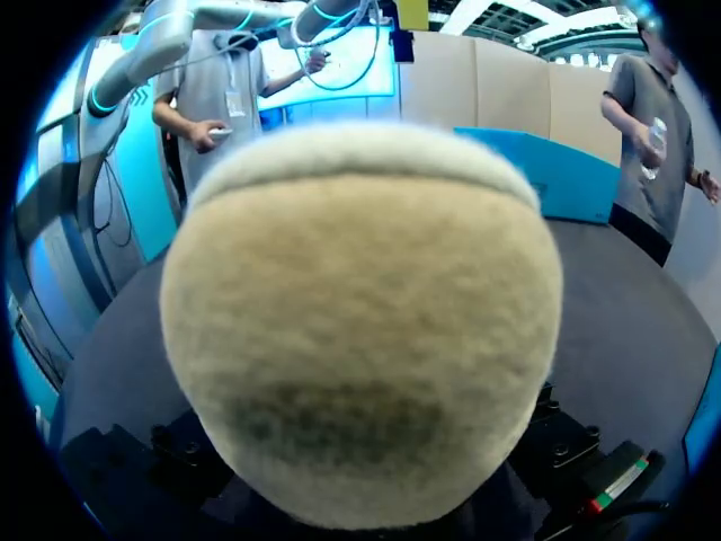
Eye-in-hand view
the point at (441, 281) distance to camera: 2.2 centimeters
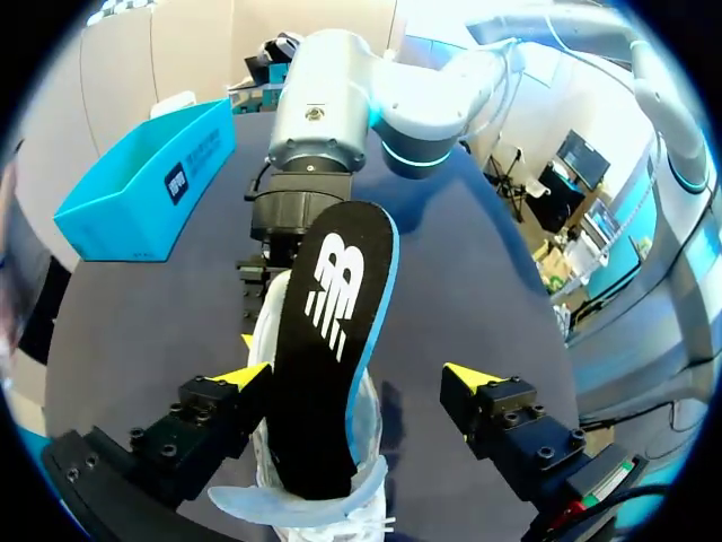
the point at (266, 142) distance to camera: 49.4 centimeters
